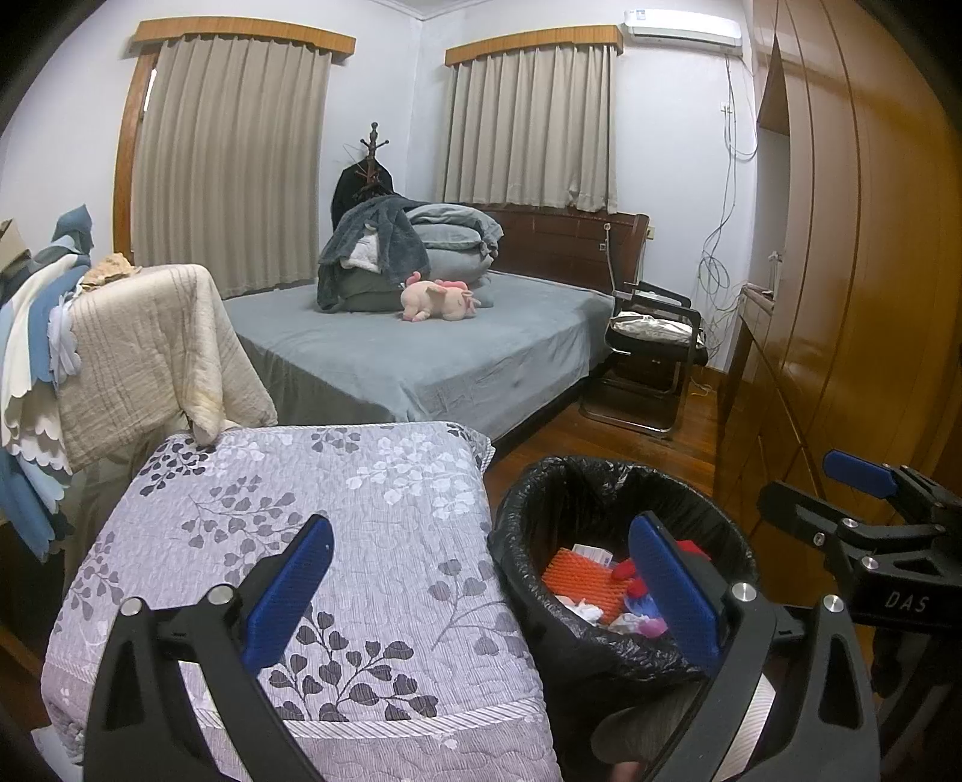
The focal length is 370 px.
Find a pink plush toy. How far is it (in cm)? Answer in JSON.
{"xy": [449, 299], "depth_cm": 138.1}
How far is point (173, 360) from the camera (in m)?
0.493
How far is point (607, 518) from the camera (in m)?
0.502
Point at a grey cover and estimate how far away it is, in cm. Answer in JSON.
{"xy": [406, 674], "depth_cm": 25.4}
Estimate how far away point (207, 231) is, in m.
1.727
